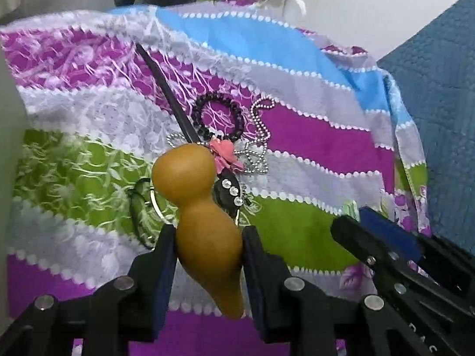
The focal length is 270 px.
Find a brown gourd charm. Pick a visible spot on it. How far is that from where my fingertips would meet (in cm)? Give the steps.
Where the fingertips would meet: pixel (208, 233), depth: about 13.1 cm
Brown gourd charm: pixel (208, 239), depth: about 10.3 cm
Ahead = object depth - fingertip depth = 10.3 - 13.1 = -2.8 cm
Right of the fingertips: about 0.0 cm
Down from the fingertips: about -0.5 cm
Total distance = sqrt(ahead^2 + right^2 + down^2) = sqrt((-2.8)^2 + 0.0^2 + (-0.5)^2) = 2.8 cm
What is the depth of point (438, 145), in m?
0.271
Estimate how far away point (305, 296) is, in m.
0.071
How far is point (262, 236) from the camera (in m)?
0.215
